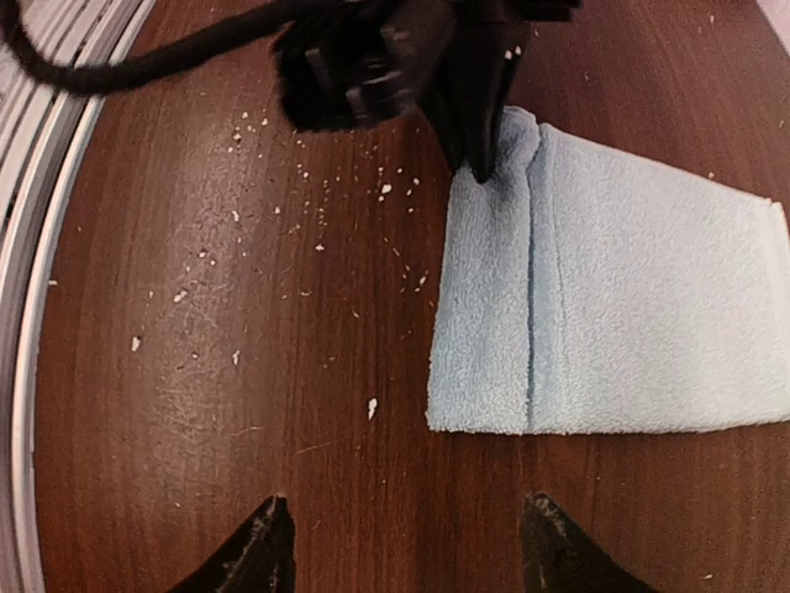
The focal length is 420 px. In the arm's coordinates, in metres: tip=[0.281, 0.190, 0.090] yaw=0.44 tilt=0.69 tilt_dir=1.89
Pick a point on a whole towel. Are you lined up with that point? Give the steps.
Whole towel: at (615, 287)
Where the gripper would land if lowered straight down: (388, 470)
Gap right in the image ≈ 0.117 m
Gap up in the image ≈ 0.083 m
Image right, in the arm's axes = (cos(yaw), sin(yaw)) = (cos(0.44), sin(0.44)) = (0.905, 0.426)
Image up, in the arm's axes = (-sin(yaw), cos(yaw)) = (-0.426, 0.905)
Move = gap right × image right + gap up × image up = 0.117 × (0.905, 0.426) + 0.083 × (-0.426, 0.905) = (0.071, 0.125) m
New position = tip + move = (0.281, 0.190) + (0.071, 0.125) = (0.352, 0.315) m
Length of the move = √(0.071² + 0.125²) = 0.144 m
Lined up (within 0.02 m)? 0.144 ≥ 0.02, so no
